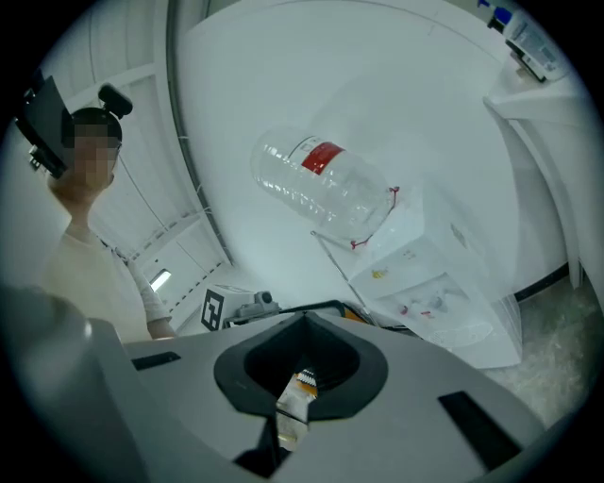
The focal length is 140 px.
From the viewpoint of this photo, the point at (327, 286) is 121 centimetres away.
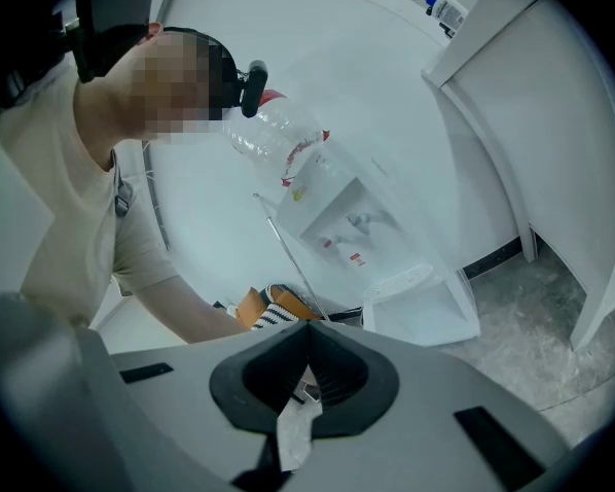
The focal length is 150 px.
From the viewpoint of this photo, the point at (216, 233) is 133 centimetres away.
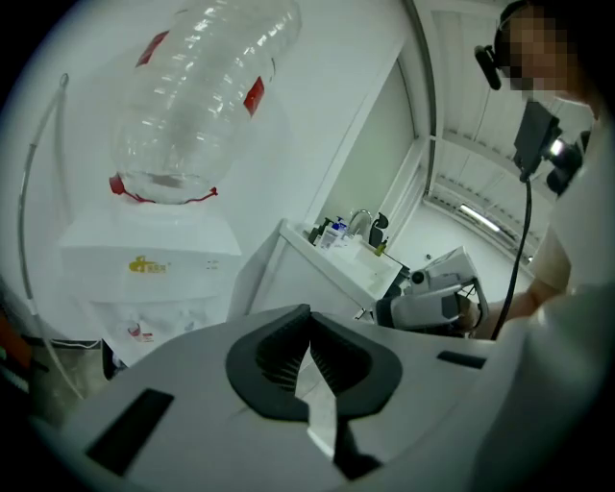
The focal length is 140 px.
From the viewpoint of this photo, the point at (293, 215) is 71 centimetres away.
